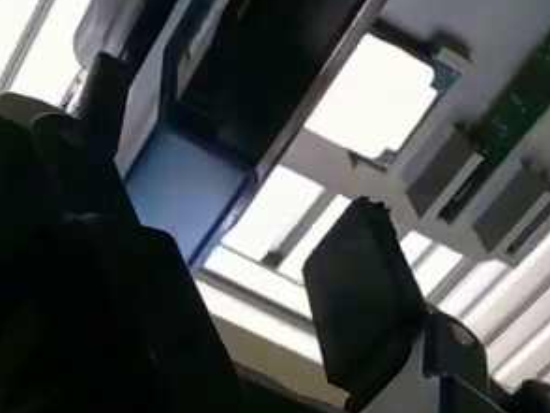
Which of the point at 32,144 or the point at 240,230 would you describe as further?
the point at 240,230

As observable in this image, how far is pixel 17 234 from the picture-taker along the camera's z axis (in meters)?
0.10

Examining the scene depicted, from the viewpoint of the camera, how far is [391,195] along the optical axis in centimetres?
31.3

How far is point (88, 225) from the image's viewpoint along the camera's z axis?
0.305ft

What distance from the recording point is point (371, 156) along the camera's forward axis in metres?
0.29

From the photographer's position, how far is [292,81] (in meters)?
0.13

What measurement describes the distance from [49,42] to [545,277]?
244 mm

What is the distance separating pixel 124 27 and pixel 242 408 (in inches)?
7.89

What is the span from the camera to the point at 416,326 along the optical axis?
125mm

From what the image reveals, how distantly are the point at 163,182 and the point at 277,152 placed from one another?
0.02 metres

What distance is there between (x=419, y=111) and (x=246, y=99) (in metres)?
0.17

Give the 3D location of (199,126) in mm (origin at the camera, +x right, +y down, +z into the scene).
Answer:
(-13, -14, 128)

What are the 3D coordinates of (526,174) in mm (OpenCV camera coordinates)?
(101, -13, 309)

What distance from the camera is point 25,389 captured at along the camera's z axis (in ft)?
0.29

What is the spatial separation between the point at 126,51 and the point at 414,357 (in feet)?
0.56

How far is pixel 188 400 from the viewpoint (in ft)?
0.24

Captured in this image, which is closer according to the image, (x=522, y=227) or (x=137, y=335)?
(x=137, y=335)

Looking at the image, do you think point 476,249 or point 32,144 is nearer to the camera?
point 32,144

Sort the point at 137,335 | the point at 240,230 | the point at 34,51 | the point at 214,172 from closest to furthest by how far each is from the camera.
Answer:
the point at 137,335 < the point at 214,172 < the point at 34,51 < the point at 240,230

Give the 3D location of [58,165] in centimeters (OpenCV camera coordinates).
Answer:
(-3.0, -0.6, 10.2)

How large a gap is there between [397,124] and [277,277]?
0.10 m

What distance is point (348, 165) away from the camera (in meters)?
0.30

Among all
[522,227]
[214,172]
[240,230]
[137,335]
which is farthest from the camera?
[240,230]
